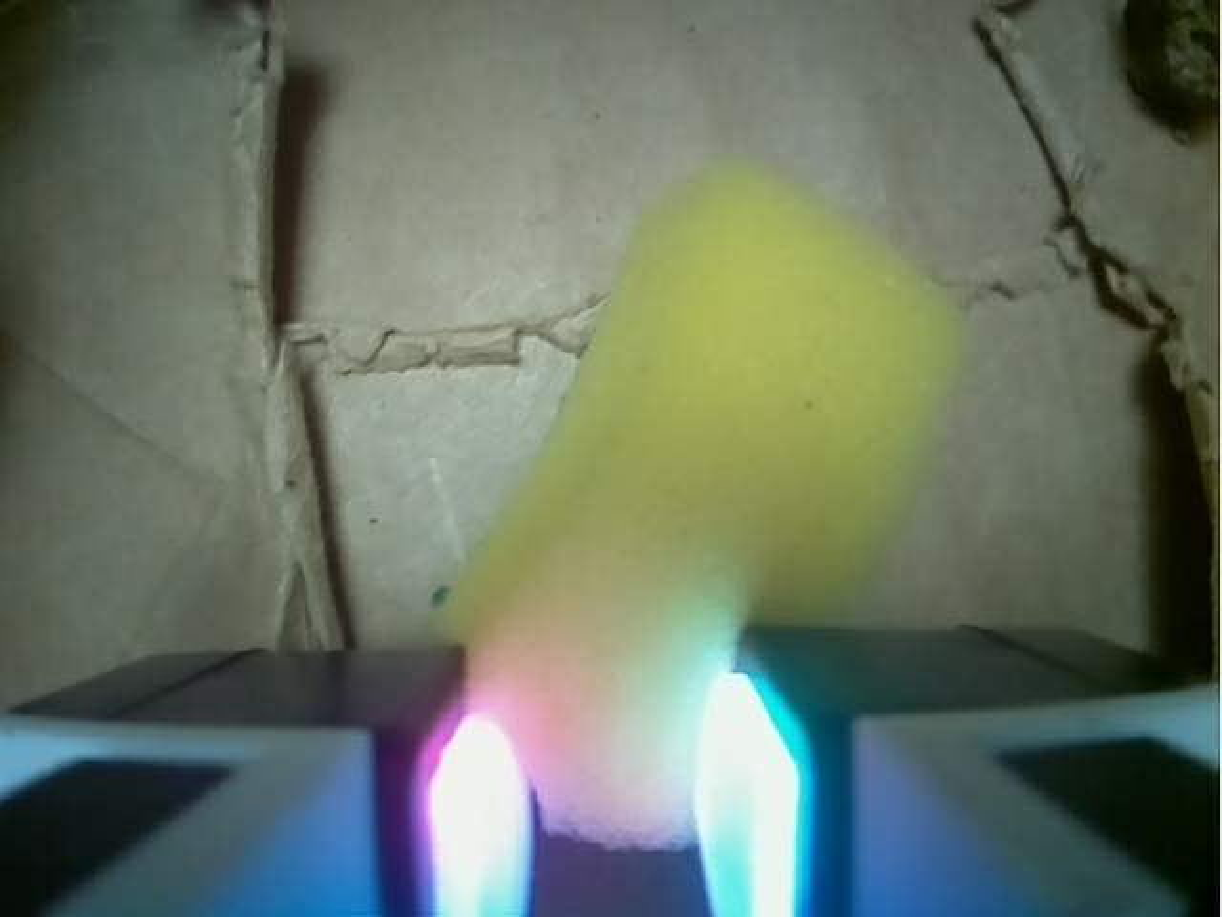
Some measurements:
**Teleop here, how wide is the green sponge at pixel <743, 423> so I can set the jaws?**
around 41 mm

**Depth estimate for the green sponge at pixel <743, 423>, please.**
around 76 mm

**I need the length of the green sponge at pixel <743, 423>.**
around 81 mm

